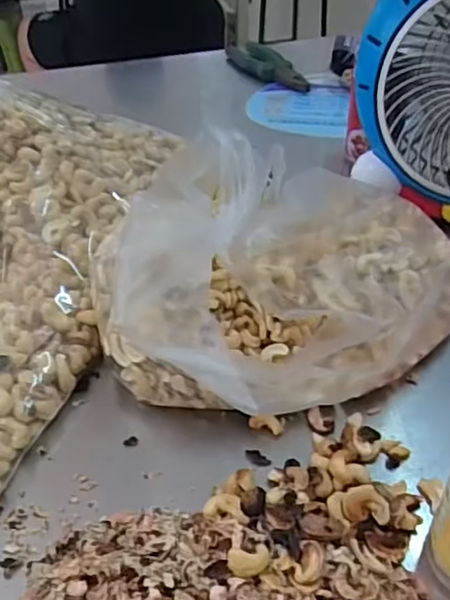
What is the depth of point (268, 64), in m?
0.916
